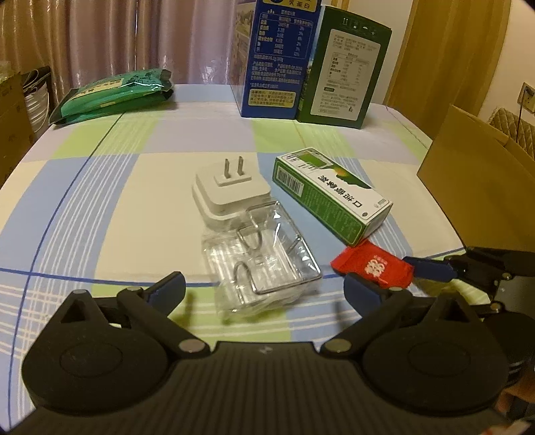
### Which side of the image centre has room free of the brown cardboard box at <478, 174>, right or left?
left

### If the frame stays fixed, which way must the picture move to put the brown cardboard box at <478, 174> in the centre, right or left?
left

